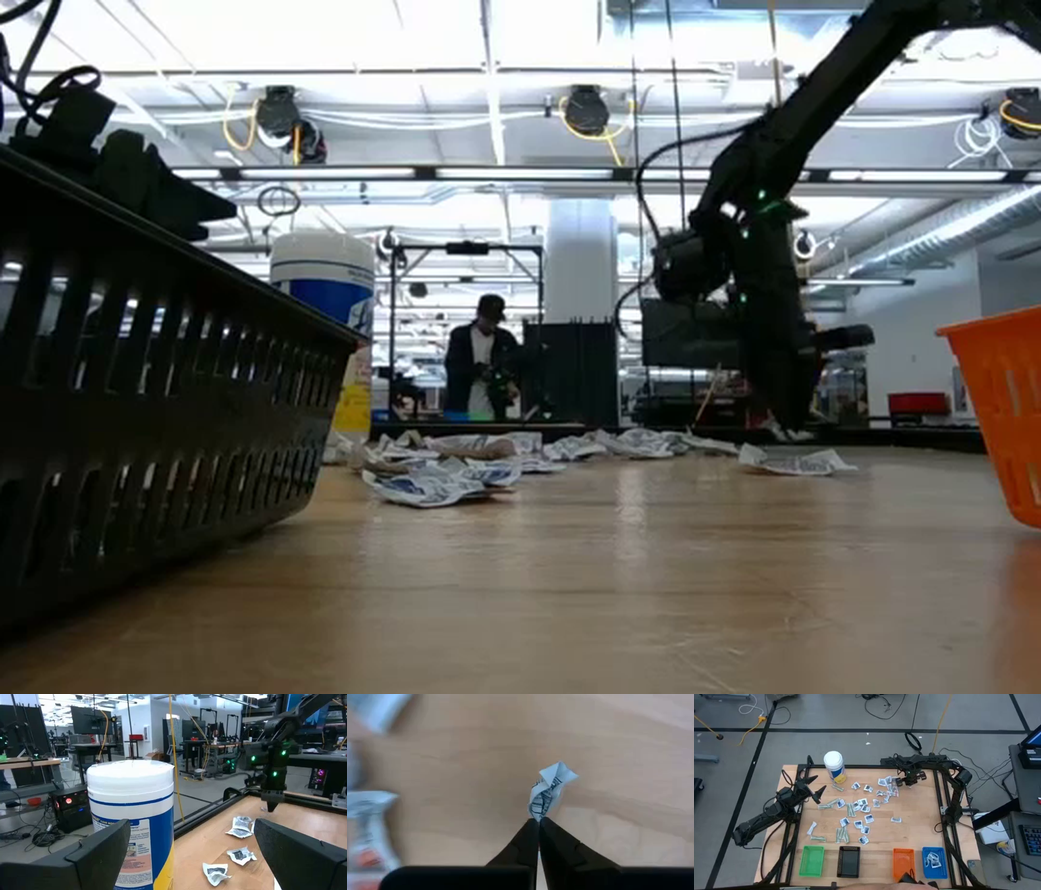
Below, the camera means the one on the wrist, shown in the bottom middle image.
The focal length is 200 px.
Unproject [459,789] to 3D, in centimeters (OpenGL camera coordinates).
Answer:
(-3.4, 0.1, -10.9)

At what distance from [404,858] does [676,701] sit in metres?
0.180

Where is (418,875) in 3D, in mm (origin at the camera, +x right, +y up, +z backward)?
(-18, -15, -35)

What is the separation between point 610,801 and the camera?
12.5cm

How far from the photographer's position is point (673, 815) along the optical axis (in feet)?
0.443

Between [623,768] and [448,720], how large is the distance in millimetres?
100

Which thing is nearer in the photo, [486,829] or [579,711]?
[579,711]

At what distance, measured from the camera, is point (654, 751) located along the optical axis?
11.5 centimetres

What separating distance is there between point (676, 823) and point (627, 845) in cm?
3.6

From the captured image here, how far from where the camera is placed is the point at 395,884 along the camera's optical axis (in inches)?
1.42

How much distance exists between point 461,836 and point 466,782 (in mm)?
36

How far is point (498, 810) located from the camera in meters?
0.117

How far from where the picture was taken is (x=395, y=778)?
102 millimetres

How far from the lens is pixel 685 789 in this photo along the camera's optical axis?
12.8 centimetres

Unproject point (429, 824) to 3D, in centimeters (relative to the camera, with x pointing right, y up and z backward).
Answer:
(-5.4, -1.9, -11.5)

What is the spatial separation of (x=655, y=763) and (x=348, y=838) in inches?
7.32

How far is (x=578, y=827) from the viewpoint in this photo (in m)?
0.130

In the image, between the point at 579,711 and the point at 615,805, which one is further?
the point at 615,805

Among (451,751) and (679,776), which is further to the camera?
(679,776)

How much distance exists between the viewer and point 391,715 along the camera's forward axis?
3.35 inches

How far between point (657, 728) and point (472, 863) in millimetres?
137
